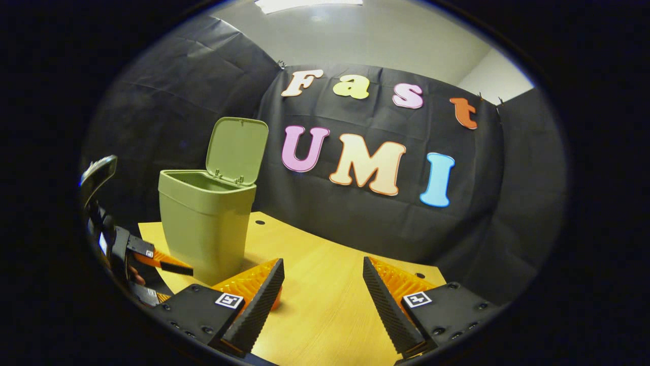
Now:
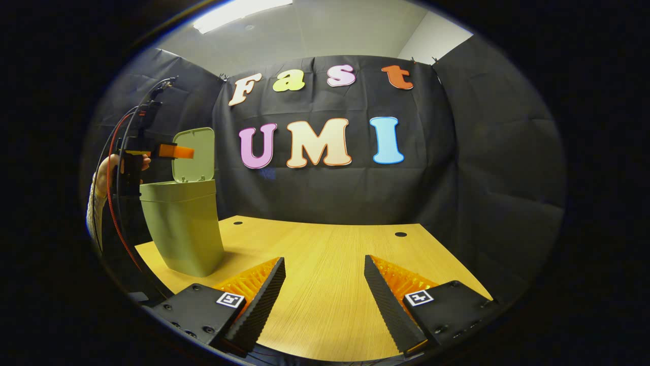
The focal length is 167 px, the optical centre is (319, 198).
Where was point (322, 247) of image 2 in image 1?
[346, 279]
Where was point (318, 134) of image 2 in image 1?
[371, 154]
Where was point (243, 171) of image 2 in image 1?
[280, 169]
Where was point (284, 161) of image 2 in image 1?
[327, 173]
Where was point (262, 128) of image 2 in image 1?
[312, 130]
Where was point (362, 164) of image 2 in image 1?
[407, 199]
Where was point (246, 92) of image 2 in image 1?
[302, 86]
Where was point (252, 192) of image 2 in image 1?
[284, 194]
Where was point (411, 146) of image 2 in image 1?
[459, 193]
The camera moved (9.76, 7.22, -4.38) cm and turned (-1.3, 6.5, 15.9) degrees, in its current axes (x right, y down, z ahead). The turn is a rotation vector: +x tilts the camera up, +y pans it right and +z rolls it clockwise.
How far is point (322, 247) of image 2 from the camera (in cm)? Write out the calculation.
In image 1: (346, 279)
Lens distortion: too large to triangulate
Estimated depth ~ 53.3 cm
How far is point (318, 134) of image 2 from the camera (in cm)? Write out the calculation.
In image 1: (371, 154)
Lens distortion: too large to triangulate
Estimated depth ~ 83.3 cm
